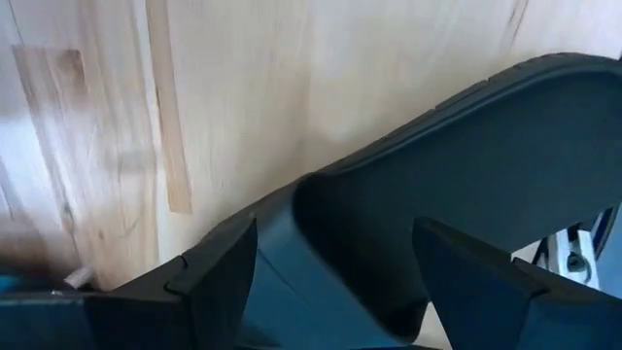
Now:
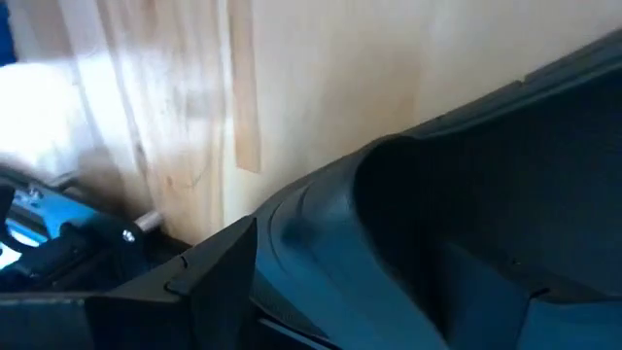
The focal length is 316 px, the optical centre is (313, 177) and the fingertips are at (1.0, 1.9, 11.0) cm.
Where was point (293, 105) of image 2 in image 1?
[215, 151]
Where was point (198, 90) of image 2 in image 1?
[130, 151]
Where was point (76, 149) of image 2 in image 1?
out of view
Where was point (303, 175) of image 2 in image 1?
[236, 211]
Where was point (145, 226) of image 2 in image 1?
[75, 283]
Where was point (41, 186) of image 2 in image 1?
out of view
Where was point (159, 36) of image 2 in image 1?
[89, 108]
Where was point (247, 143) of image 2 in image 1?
[178, 189]
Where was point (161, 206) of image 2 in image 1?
[92, 261]
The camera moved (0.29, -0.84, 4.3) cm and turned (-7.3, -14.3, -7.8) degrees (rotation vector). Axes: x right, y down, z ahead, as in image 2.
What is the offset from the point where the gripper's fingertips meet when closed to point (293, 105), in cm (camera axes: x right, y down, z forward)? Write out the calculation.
Same point in image 1: (215, 151)
Lens distortion: small
Corrected for the turn = (215, 151) rotated by (7.3, 14.3, 7.8) degrees = (303, 104)
Shift in x = 303 - 293 = 10 px
Pixels from centre = 303 - 313 = -10 px
Depth = (focal length * move right - pixels from centre * move ahead) / shift = (316 * 0.29 - (-10) * 4.3) / 10 = (91.64 - (-43)) / 10 = 134.64 / 10 = 13.5 cm
Right of the camera = (x - centre x) * depth / focal length = (293 - 313) * 13.5 / 316 = -0.9 cm
Down from the camera = (y - centre y) * depth / focal length = (105 - 177) * 13.5 / 316 = -3.1 cm
Offset = (right, down, depth) - fingertips = (-0.9, -3.1, 13.5) - (1.0, 1.9, 11.0) = (-1.9, -5.0, 2.5) cm
Would the fingertips close on that exact spot? no
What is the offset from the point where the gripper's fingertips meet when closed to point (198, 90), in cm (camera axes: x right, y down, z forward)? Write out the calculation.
Same point in image 1: (130, 151)
Lens distortion: small
Corrected for the turn = (130, 151) rotated by (7.3, 14.3, 7.8) degrees = (228, 97)
Shift in x = 228 - 198 = 30 px
Pixels from centre = 228 - 313 = -85 px
Depth = (focal length * move right - pixels from centre * move ahead) / shift = (316 * 0.29 - (-85) * 4.3) / 30 = (91.64 - (-365.5)) / 30 = 457.14 / 30 = 15.2 cm
Right of the camera = (x - centre x) * depth / focal length = (198 - 313) * 15.2 / 316 = -5.5 cm
Down from the camera = (y - centre y) * depth / focal length = (90 - 177) * 15.2 / 316 = -4.2 cm
Offset = (right, down, depth) - fingertips = (-5.5, -4.2, 15.2) - (1.0, 1.9, 11.0) = (-6.5, -6.1, 4.2) cm
Would the fingertips close on that exact spot? no
